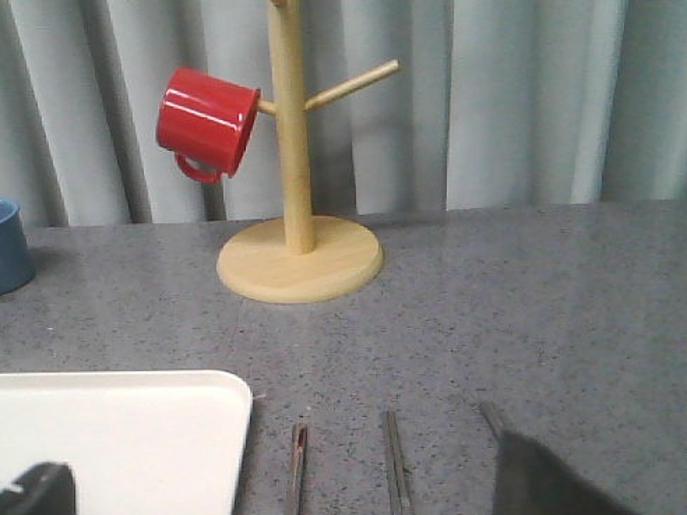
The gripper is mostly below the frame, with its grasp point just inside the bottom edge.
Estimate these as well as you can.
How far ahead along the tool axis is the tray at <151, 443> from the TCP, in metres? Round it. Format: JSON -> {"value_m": 0.28}
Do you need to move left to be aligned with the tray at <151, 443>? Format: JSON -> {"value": true}
